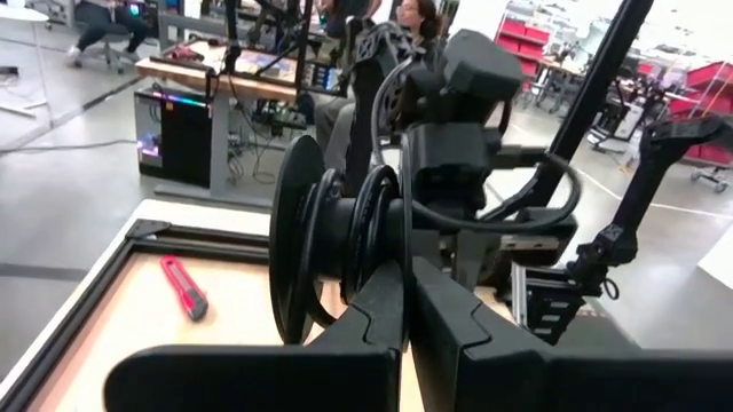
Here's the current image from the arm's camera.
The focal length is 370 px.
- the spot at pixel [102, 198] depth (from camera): 2.1m
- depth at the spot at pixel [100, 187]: 2.1m
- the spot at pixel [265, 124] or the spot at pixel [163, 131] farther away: the spot at pixel [265, 124]
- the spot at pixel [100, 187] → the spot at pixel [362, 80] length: 2.2m
